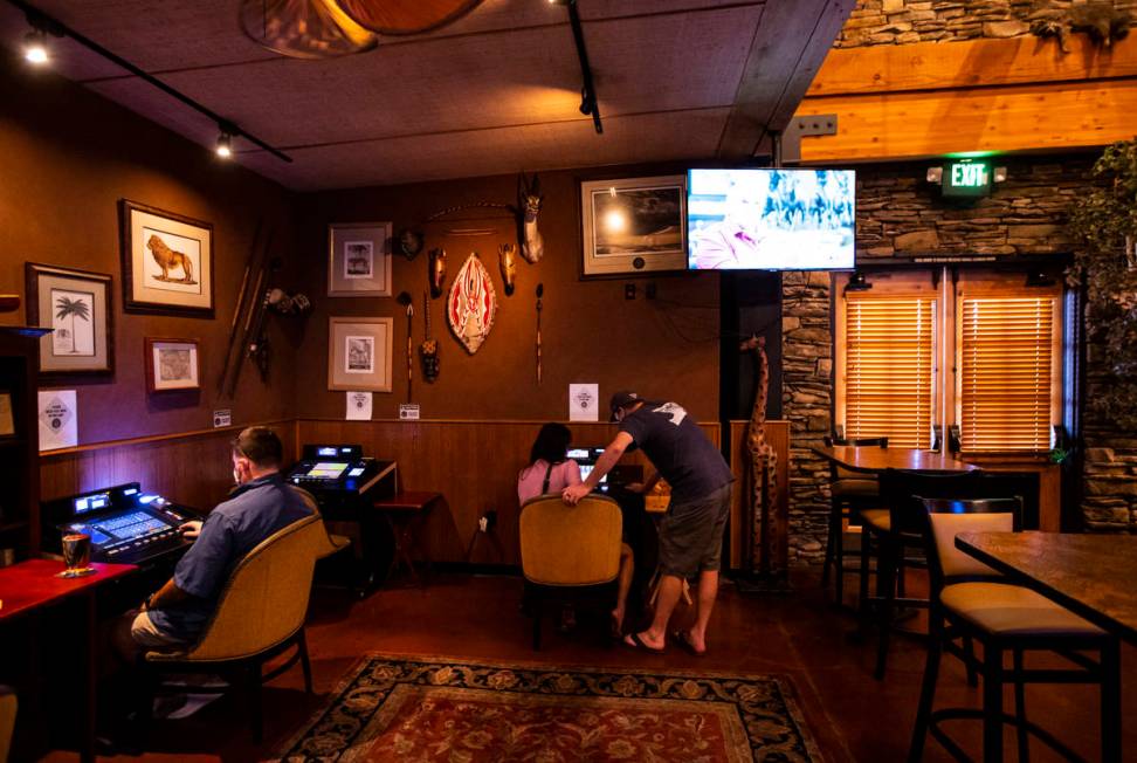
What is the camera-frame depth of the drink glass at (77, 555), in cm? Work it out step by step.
Edges: (77, 532), (77, 577)
Actual size parallel to the image plane ≈ 18.4 cm
Apparent size = 577 - 532 = 45 px
Focal length ≈ 580 px
Distance from the camera = focal length × actual size / apparent size = 580 × 18.4 / 45 = 237.2 cm
